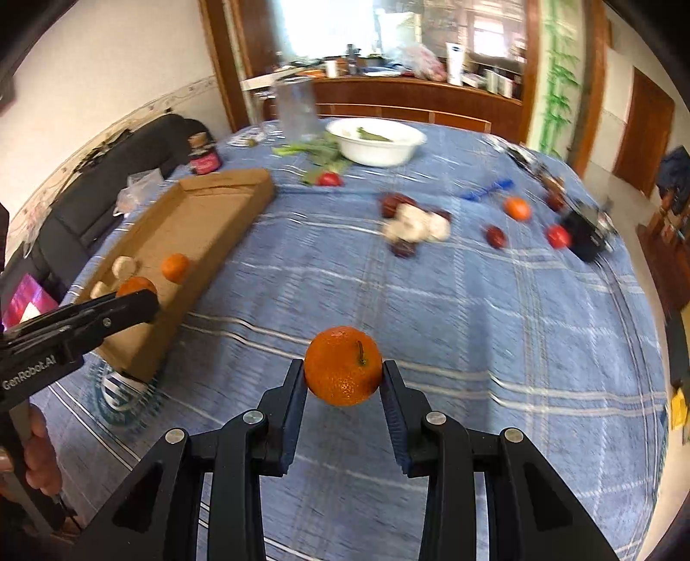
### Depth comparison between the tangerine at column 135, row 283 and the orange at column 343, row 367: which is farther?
tangerine

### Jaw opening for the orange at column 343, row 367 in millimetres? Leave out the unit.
33

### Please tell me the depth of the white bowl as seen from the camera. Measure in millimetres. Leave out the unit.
343

